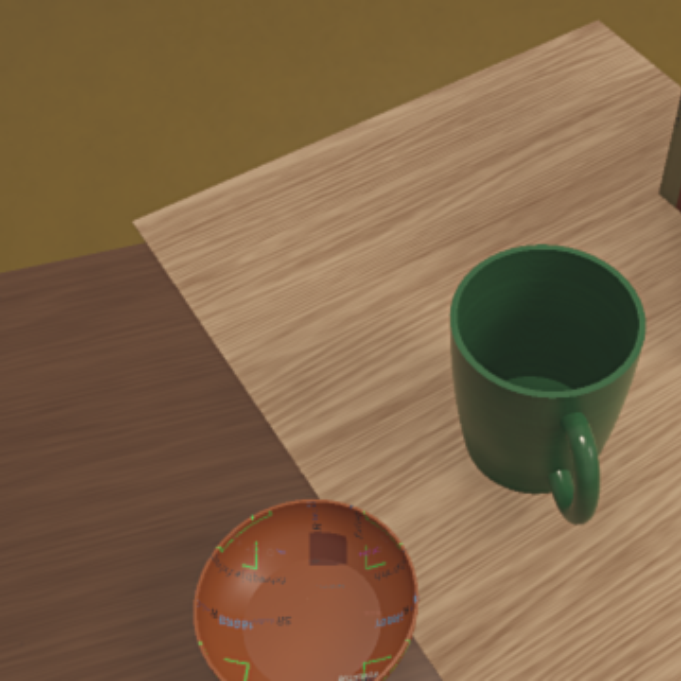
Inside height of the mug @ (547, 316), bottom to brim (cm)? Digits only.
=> 8.2
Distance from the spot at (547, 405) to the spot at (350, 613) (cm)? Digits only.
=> 11.9
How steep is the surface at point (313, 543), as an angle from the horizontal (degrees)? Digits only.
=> 37
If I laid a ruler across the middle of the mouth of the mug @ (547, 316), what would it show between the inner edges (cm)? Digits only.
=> 7.2
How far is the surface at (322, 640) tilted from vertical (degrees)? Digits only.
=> 90
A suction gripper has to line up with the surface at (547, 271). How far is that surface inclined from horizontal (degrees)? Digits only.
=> 89
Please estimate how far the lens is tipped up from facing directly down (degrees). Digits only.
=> 38
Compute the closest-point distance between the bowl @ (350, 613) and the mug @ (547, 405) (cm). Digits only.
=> 5.3
